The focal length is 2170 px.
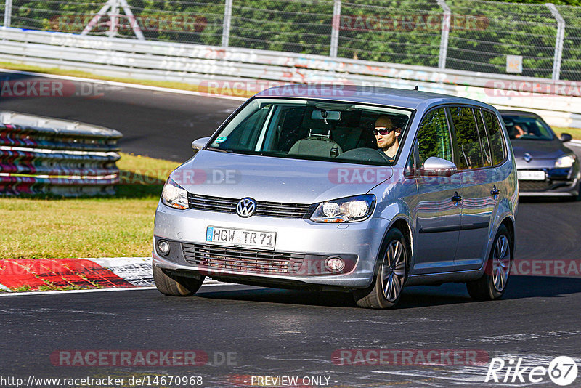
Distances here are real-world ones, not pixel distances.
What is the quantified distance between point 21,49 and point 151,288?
149 ft

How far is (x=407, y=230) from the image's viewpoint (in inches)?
667

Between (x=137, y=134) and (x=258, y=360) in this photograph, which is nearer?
(x=258, y=360)

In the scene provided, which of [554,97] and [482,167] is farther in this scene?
[554,97]

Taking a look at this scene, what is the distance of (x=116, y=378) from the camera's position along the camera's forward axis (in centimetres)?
1117

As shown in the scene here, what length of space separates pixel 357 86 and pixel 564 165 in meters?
17.9

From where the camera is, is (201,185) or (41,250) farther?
(41,250)

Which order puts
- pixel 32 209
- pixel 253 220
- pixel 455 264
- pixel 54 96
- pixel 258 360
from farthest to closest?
1. pixel 54 96
2. pixel 32 209
3. pixel 455 264
4. pixel 253 220
5. pixel 258 360

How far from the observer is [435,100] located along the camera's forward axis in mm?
18734

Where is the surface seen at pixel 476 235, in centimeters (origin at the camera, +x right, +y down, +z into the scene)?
(163, 36, 1914)

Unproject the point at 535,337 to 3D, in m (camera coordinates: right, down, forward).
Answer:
(1.71, 1.00, 15.20)

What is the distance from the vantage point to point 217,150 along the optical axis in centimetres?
1761

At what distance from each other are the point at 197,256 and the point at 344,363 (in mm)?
3660

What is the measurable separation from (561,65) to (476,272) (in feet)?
117

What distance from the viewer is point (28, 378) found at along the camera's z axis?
1102 centimetres

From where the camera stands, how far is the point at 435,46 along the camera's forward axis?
5550cm

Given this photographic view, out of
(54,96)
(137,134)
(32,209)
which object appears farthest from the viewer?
(54,96)

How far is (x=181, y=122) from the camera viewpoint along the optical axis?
4981 cm

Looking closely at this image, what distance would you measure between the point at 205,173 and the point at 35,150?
15.6 metres

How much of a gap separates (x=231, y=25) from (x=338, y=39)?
346 cm

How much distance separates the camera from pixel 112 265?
20.0 metres

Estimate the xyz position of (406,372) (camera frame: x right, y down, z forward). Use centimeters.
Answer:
(65, 100, 1221)

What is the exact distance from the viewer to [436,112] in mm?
18609
